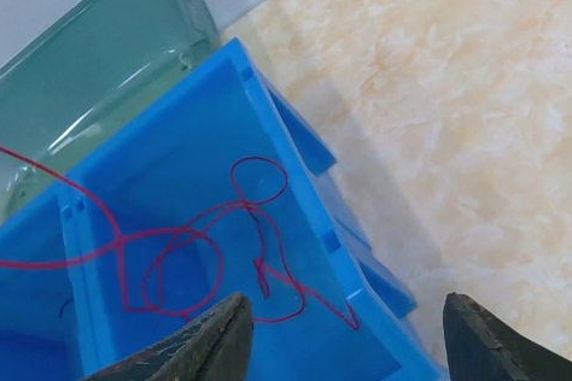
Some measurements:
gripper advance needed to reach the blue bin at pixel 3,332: 12.2 centimeters
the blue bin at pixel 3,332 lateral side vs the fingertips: left
